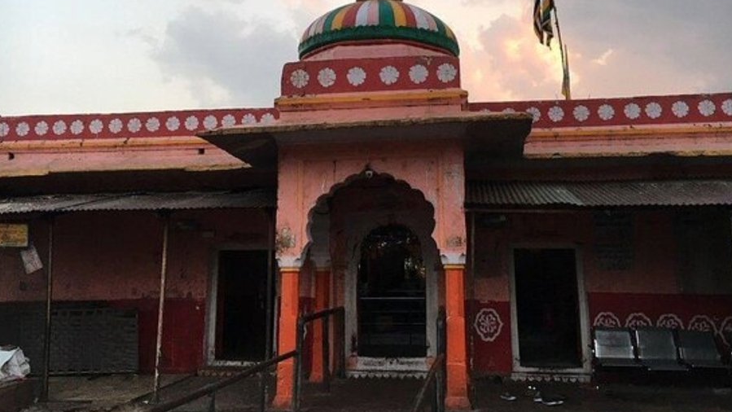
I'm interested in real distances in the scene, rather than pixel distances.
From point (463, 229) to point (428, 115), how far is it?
147 centimetres

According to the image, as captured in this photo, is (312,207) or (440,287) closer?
(312,207)

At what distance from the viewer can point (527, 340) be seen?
877cm

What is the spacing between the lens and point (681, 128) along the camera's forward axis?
28.1 ft

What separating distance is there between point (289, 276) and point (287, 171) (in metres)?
1.32

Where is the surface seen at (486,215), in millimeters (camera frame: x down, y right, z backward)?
(141, 1822, -8741)

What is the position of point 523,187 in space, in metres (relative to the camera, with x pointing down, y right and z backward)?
(-0.25, 2.18, -7.97)

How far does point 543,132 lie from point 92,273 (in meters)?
7.76

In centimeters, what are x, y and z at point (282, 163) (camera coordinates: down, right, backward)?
(-54, -105, -732)

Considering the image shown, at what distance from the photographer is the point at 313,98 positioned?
24.8ft

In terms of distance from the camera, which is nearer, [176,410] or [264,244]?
[176,410]

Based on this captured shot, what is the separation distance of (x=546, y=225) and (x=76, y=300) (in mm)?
7779

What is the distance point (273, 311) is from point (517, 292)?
12.8ft

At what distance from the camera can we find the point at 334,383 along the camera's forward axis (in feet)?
27.6

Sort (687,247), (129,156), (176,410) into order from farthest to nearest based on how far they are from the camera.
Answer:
(129,156) > (687,247) > (176,410)

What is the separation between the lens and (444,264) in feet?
22.8

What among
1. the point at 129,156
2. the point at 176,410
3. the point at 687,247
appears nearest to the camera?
the point at 176,410

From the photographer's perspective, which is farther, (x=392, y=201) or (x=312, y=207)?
(x=392, y=201)

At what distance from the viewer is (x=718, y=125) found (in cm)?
849

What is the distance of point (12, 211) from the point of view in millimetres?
7927

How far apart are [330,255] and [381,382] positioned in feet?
6.67

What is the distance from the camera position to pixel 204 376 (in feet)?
30.3

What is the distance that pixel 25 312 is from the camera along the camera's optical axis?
366 inches
